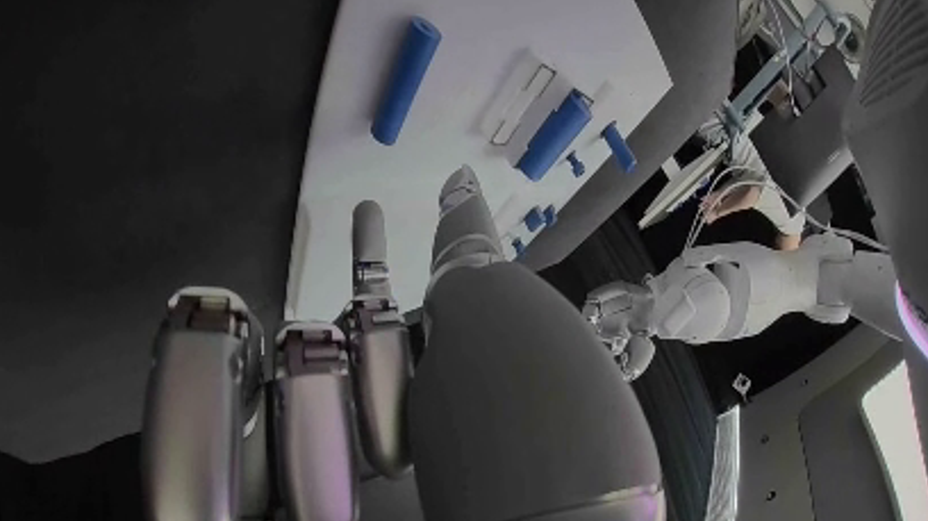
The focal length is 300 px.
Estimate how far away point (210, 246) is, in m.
0.150
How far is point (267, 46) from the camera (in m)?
0.093
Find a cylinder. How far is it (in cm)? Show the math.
Location: (408, 80)
Edge pixels: (382, 141), (426, 22)
Span in the image = √((426 - 382)² + (141 - 22)²) = 127 px
True span ≈ 4.9 cm
Depth = focal length × true span / span in the image = 300 × 4.9 / 127 = 11.6 cm
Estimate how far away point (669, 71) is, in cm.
25.2
